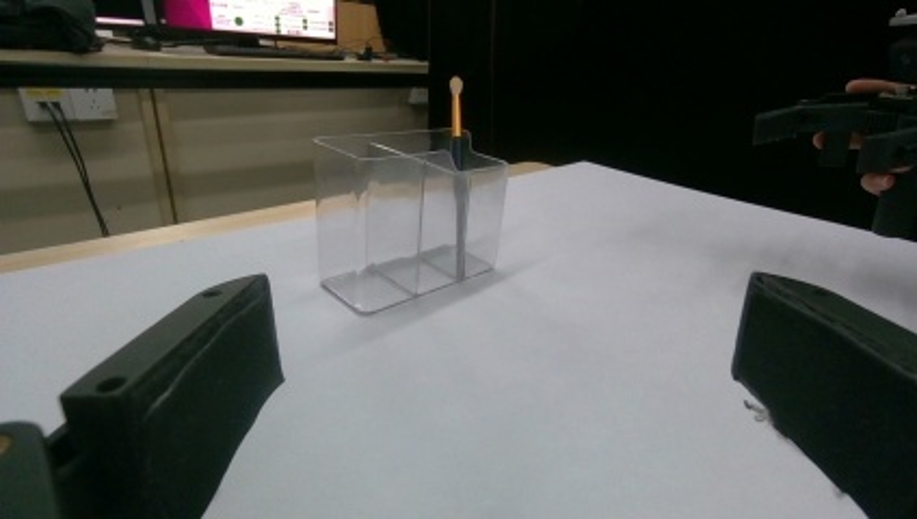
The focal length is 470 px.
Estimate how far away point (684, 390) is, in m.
0.257
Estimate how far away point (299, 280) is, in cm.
33.1
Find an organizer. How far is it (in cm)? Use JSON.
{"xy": [412, 217], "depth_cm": 28.9}
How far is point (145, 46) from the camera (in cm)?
133.6
